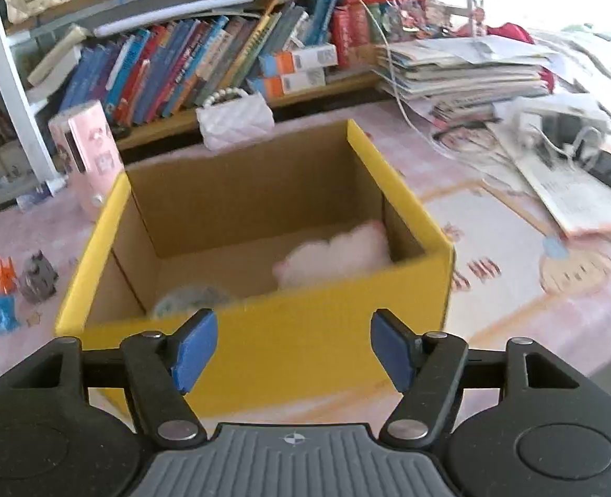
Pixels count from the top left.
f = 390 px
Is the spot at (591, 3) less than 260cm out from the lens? Yes
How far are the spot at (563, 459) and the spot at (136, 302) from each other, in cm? I get 36.0cm.
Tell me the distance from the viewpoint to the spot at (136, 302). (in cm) Somewhere near 34.4cm.
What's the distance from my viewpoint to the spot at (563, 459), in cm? Roughly 4.6cm.
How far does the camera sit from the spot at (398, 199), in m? About 0.280m.
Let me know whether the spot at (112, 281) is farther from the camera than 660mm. No
